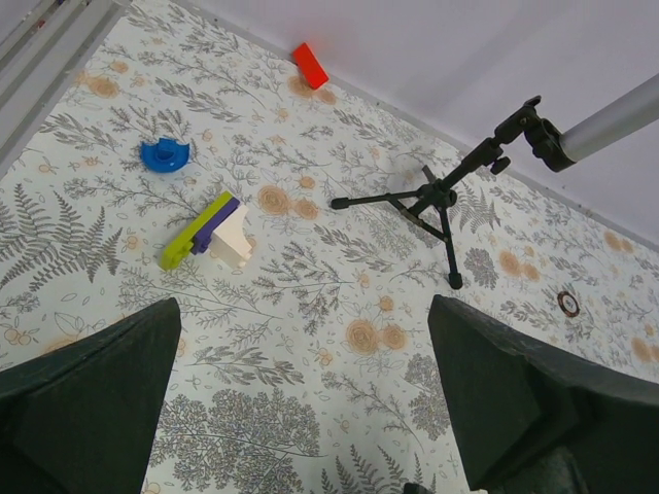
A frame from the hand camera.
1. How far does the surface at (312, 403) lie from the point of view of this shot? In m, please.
I'd say 0.418 metres.
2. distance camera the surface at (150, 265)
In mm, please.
The surface at (150, 265) sits about 407 millimetres away.
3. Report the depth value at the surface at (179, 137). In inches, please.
I'd say 19.2 inches.
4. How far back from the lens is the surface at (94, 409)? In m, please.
Roughly 0.089 metres.
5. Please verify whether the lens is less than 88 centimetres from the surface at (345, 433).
yes
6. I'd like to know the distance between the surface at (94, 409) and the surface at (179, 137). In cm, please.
Looks like 44.4 centimetres.
